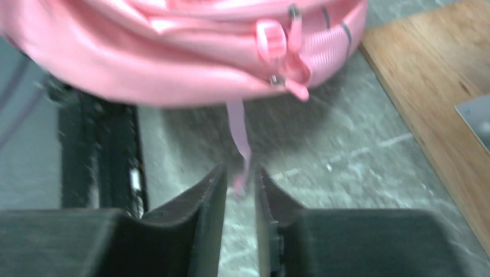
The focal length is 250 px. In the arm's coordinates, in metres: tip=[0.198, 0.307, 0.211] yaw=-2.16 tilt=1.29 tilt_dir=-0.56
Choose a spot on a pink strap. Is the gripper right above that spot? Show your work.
Pink strap: pixel (238, 187)
Going straight down, the gripper lands at: (263, 212)
Error right in the image ≈ -0.033 m
Error up in the image ≈ 0.035 m
Image right, in the arm's axes = (cos(yaw), sin(yaw)) = (cos(-2.16), sin(-2.16)) = (-0.556, -0.831)
Image up, in the arm's axes = (-sin(yaw), cos(yaw)) = (0.831, -0.556)
Move = error right × image right + error up × image up = -0.033 × (-0.556, -0.831) + 0.035 × (0.831, -0.556) = (0.047, 0.008) m
New position = tip + move = (0.198, 0.307) + (0.047, 0.008) = (0.245, 0.315) m
Distance to move = √(0.047² + 0.008²) = 0.048 m
Lined up (within 0.02 m)? 0.048 ≥ 0.02, so no
